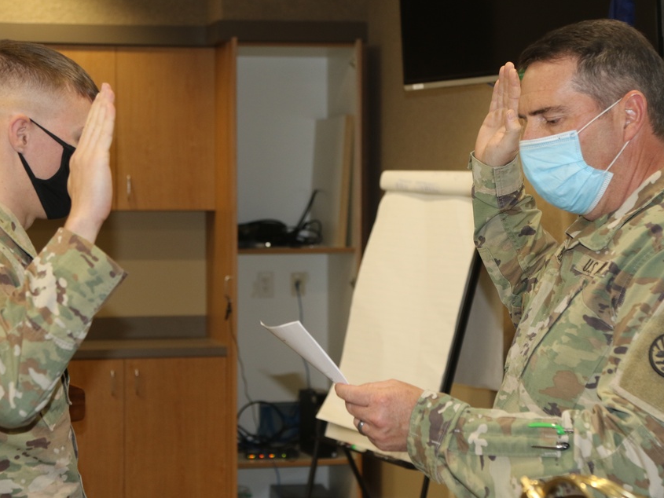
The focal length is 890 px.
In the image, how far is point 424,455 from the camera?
1526 millimetres

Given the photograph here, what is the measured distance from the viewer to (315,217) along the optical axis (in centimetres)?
459

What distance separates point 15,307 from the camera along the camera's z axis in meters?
1.27

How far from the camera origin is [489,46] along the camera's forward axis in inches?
109

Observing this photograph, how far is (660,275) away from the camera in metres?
1.36

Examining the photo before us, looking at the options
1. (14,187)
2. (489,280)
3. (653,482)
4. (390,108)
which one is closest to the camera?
(653,482)

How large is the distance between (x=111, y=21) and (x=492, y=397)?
2.72 m

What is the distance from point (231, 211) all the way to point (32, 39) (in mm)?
1258

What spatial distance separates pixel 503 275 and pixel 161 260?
3.00 metres

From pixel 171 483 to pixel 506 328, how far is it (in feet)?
6.45

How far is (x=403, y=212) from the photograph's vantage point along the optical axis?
3075 millimetres

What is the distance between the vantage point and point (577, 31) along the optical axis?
1.65 metres

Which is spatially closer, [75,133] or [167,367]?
[75,133]

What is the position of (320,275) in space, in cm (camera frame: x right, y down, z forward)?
(-6, 14, 466)

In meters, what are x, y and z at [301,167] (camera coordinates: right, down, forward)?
(-0.16, -0.43, 4.67)

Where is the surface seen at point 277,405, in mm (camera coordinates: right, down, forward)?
(-275, 796, 4521)

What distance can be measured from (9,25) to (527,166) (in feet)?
10.5

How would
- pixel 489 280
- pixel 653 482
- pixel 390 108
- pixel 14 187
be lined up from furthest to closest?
pixel 390 108, pixel 489 280, pixel 14 187, pixel 653 482

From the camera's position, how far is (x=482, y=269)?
9.49ft

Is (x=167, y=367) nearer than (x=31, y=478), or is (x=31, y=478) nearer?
(x=31, y=478)

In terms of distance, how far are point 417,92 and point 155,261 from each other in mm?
1736

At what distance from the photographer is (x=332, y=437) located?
3.07m

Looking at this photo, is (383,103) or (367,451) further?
(383,103)
